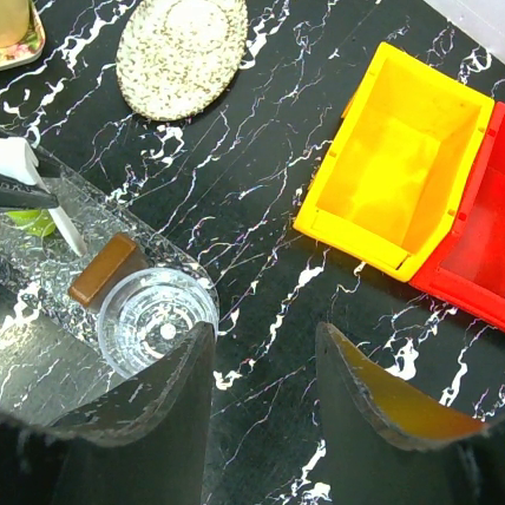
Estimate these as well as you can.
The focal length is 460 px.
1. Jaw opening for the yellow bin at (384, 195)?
about 11.8cm
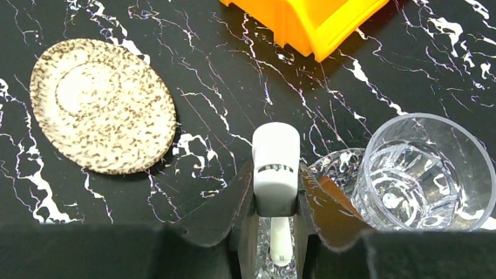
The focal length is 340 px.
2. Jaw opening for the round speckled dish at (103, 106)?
about 11.7cm
